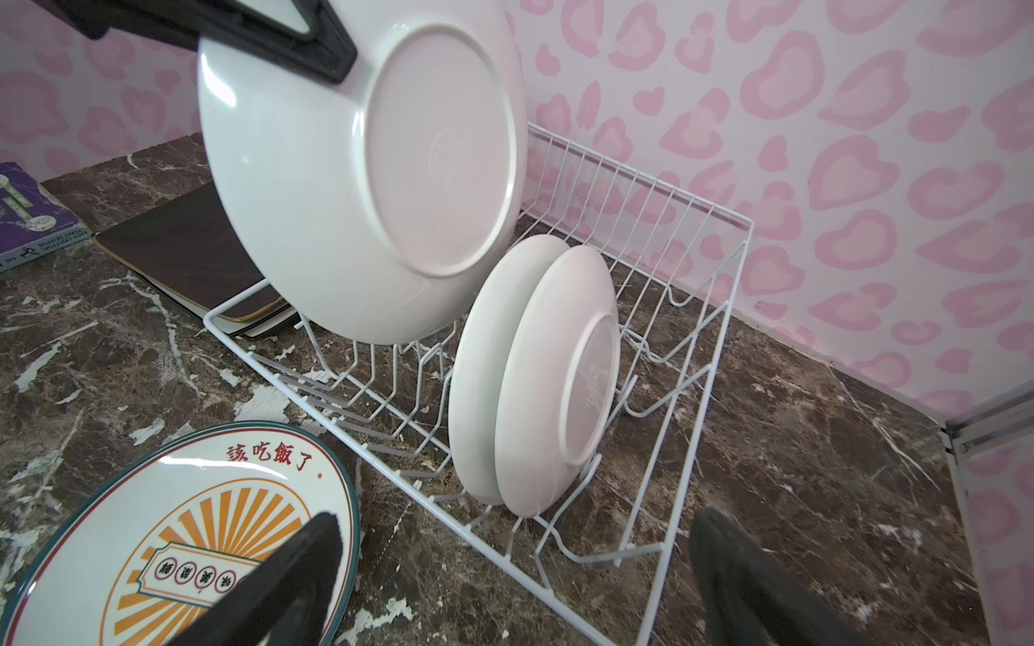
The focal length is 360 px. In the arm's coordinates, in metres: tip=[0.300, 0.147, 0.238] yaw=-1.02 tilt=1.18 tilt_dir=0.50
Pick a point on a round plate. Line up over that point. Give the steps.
Round plate: pixel (358, 167)
Going straight down, the gripper lands at: (470, 612)
Gap right in the image ≈ -0.065 m
Gap up in the image ≈ 0.118 m
Image right, in the arm's axes = (cos(yaw), sin(yaw)) = (cos(-1.02), sin(-1.02)) = (0.523, -0.852)
Image up, in the arm's axes = (-sin(yaw), cos(yaw)) = (0.852, 0.523)
Move = gap right × image right + gap up × image up = -0.065 × (0.523, -0.852) + 0.118 × (0.852, 0.523) = (0.067, 0.117) m
Target = tip + move = (0.300, 0.147) + (0.067, 0.117) = (0.367, 0.264) m
Length of the move = √(0.067² + 0.117²) = 0.135 m
Lined up already (within 0.02 m)? 0.135 ≥ 0.02, so no
